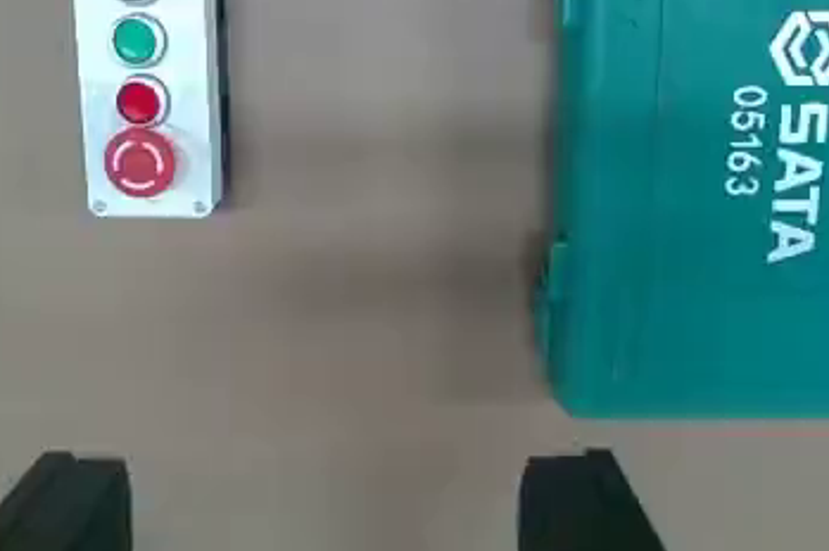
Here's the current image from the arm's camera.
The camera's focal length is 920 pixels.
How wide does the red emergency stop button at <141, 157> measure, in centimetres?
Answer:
3.7 cm
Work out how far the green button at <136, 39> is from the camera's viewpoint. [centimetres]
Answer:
49.2 cm
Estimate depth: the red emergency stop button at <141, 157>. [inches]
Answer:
19.6 in
